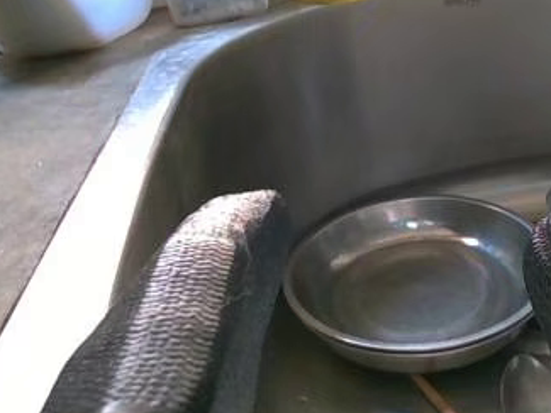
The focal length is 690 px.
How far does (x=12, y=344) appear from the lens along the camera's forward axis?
0.205 metres

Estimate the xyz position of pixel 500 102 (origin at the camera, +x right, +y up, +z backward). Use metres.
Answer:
(0.187, 0.087, -0.550)

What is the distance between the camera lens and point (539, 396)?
0.380 metres

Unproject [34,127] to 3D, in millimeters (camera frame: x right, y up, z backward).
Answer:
(-125, 42, -376)

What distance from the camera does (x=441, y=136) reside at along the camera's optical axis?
1.849ft

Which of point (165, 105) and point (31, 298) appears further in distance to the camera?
point (165, 105)

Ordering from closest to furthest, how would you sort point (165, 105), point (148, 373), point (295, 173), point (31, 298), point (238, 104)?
point (148, 373) < point (31, 298) < point (165, 105) < point (238, 104) < point (295, 173)

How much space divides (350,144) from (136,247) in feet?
1.050

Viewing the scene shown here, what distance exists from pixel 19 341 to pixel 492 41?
44.0cm

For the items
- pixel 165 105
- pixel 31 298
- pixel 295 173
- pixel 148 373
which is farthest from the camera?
pixel 295 173

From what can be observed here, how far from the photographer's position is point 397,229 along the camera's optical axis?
53.6 cm

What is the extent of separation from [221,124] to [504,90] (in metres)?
0.251

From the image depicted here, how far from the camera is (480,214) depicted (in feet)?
1.696

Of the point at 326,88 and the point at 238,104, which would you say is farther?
the point at 326,88

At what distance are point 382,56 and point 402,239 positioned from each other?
0.145 metres

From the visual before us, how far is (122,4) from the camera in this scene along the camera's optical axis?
0.488 meters

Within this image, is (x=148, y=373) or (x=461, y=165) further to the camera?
(x=461, y=165)

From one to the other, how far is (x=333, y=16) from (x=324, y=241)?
17.1 cm

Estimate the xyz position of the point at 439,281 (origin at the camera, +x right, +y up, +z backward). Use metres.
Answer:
(0.118, -0.054, -0.488)

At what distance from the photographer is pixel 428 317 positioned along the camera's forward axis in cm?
46.3

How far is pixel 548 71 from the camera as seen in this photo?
533mm

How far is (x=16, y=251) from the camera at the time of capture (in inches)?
10.10

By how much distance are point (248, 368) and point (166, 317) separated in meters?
0.014
